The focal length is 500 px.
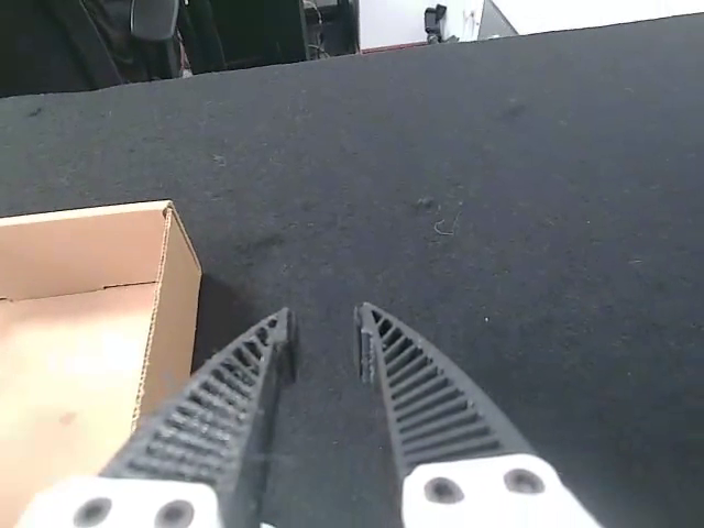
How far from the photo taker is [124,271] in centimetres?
24.5

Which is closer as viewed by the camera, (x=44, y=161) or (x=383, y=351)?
(x=383, y=351)

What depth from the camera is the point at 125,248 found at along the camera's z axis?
23.2 centimetres

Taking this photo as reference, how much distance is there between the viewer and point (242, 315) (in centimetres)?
23.9

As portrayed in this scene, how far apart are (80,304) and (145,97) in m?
0.18

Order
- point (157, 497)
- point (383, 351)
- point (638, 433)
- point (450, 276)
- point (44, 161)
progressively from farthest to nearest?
point (44, 161)
point (450, 276)
point (638, 433)
point (383, 351)
point (157, 497)

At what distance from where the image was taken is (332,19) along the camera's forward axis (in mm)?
1622

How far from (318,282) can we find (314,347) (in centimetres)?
3.6

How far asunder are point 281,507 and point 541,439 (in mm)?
102

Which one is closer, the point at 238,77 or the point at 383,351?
the point at 383,351

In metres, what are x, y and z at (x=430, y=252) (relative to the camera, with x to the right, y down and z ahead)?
(0.043, -0.003, 0.254)

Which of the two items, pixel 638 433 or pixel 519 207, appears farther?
pixel 519 207

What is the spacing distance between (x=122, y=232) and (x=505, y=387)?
17.9cm

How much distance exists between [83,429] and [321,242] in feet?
0.45

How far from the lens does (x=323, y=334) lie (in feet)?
0.75

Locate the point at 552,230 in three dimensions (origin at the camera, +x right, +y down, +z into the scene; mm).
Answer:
(105, -14, 254)

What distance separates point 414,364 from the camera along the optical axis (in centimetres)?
11.0

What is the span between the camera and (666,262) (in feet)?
0.77

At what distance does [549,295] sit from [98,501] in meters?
0.21

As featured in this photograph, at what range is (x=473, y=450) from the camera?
8.9 cm

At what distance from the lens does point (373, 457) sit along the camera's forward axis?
0.19 metres

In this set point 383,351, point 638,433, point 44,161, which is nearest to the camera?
point 383,351

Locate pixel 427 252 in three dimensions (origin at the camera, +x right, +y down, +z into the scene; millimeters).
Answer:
(42, -3, 254)
